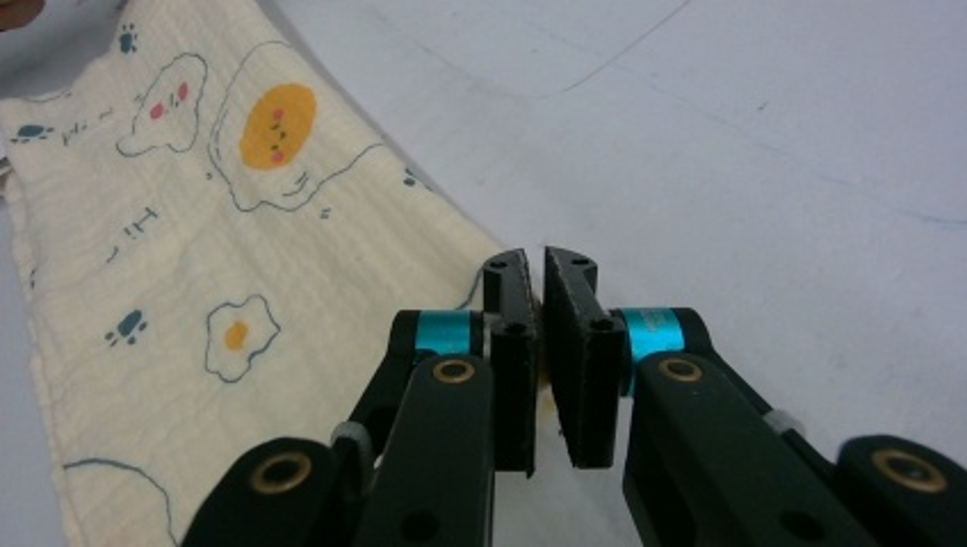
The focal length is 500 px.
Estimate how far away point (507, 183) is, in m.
0.168
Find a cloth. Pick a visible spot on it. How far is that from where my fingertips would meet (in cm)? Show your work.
Where the fingertips would meet: at (522, 301), depth: about 11.2 cm
Cloth: at (233, 233), depth: about 19.0 cm
Ahead = object depth - fingertip depth = 19.0 - 11.2 = 7.8 cm
Right of the fingertips: about -10.4 cm
Down from the fingertips: about -2.2 cm
Straight-line distance = sqrt(ahead^2 + right^2 + down^2) = sqrt(7.8^2 + (-10.4)^2 + (-2.2)^2) = 13.2 cm
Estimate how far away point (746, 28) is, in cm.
17.7
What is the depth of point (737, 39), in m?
0.175
